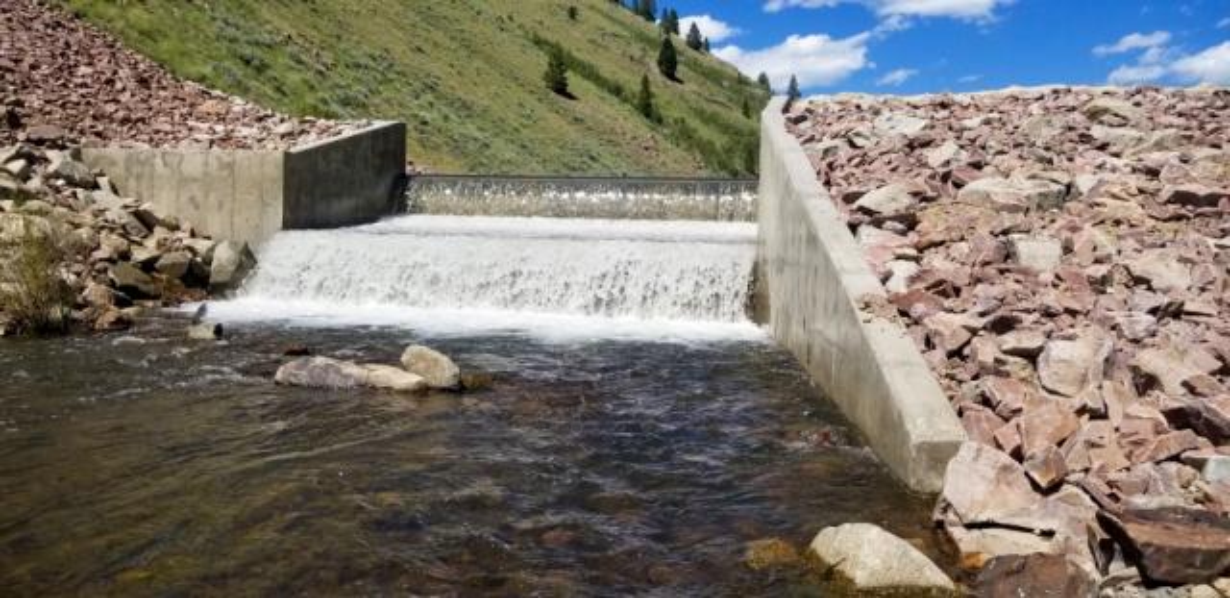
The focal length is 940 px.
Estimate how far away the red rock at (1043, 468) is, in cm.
578.9
